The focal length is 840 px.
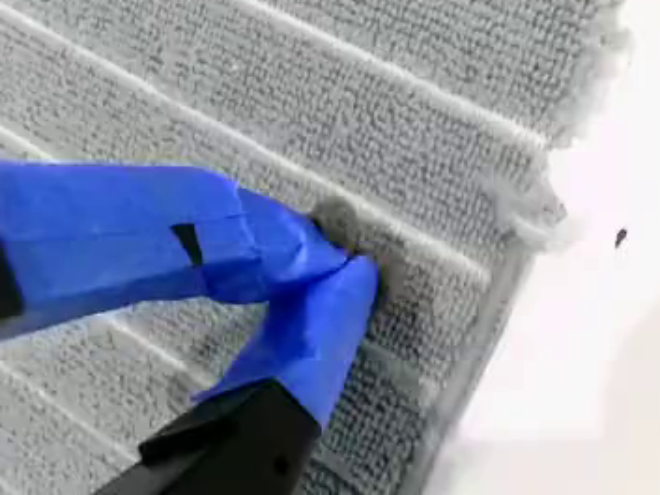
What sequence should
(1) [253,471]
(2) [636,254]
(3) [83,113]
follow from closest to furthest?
(1) [253,471] < (2) [636,254] < (3) [83,113]

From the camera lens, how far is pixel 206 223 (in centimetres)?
10.5

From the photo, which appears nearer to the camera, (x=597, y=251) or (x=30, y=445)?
(x=597, y=251)

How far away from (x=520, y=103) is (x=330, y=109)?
35 mm

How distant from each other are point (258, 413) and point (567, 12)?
0.247 feet

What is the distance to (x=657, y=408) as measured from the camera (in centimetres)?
12.9

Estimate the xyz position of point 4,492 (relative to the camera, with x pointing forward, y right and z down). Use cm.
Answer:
(19.1, -6.7, 5.1)

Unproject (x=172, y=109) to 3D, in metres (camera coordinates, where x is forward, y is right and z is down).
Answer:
(0.165, -0.030, -0.027)

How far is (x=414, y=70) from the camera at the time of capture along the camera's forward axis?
14.0 cm

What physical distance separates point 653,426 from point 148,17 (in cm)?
11.8

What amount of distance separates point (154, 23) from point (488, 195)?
75mm

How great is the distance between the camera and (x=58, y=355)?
179 mm

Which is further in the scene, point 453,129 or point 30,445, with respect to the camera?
point 30,445

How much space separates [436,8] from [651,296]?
5.8cm

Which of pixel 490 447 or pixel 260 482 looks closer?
pixel 260 482

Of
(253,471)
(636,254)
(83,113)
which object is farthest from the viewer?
(83,113)

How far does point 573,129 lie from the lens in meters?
0.128

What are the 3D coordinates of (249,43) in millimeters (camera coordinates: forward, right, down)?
(155, -15, -37)

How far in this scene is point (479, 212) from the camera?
13.7 cm

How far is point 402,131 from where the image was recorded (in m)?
0.142

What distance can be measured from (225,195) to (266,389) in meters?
0.025

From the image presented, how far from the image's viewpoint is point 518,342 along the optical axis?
13.8 centimetres

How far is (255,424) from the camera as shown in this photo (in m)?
0.100
